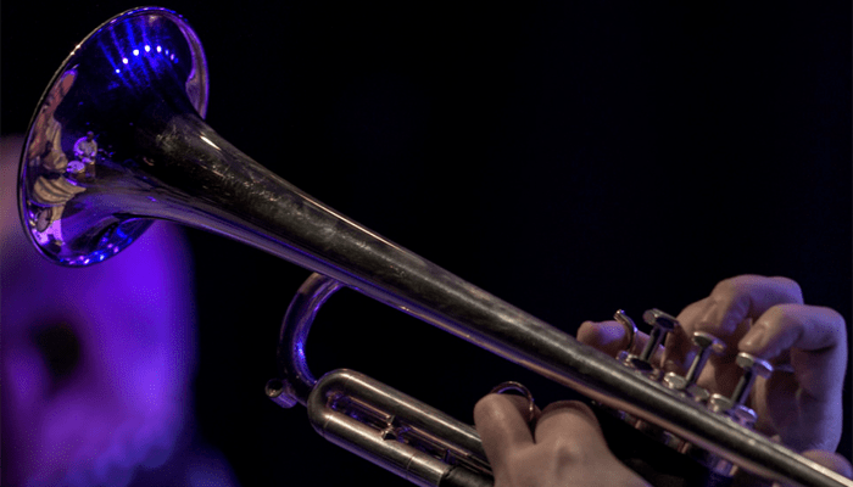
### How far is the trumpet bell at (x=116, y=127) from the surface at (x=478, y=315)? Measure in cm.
17.2 centimeters.

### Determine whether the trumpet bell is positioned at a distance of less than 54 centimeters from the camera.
Yep.

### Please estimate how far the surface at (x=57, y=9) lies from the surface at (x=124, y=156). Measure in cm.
13.5 centimeters.

